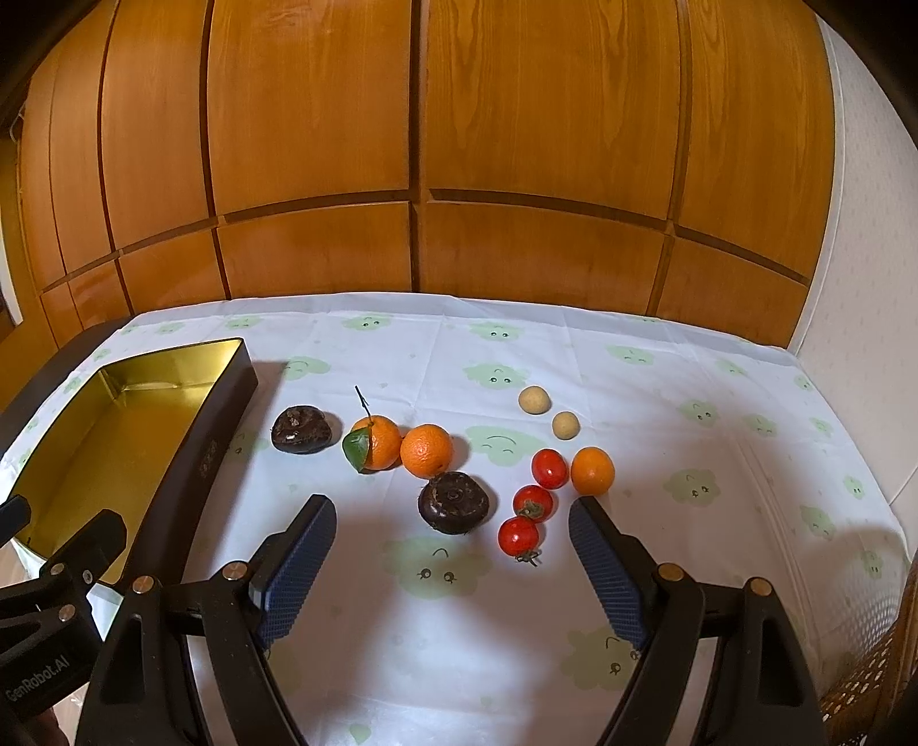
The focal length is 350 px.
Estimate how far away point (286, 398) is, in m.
0.32
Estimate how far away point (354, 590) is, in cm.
19.0
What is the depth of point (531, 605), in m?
0.18
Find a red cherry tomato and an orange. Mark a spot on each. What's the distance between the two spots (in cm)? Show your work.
Red cherry tomato: at (549, 470), depth ≈ 24.7 cm
Orange: at (425, 446), depth ≈ 24.5 cm
Offset across the image ≈ 9.2 cm
Depth offset = 24.7 - 24.5 = 0.2 cm
Straight-line distance = √(offset across the image² + depth offset²) = √(9.2² + 0.2²) = 9.2 cm
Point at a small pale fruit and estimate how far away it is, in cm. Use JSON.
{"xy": [533, 400], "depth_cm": 31.3}
